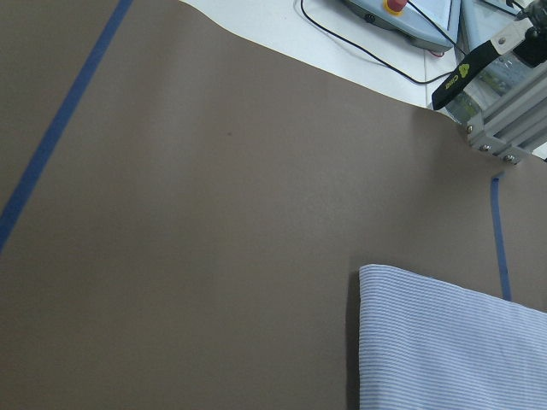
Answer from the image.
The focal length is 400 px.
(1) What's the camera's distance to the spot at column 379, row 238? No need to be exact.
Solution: 0.34 m.
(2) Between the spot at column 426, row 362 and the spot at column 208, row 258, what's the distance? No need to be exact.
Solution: 0.18 m.
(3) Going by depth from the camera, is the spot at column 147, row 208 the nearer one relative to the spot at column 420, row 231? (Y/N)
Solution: Y.
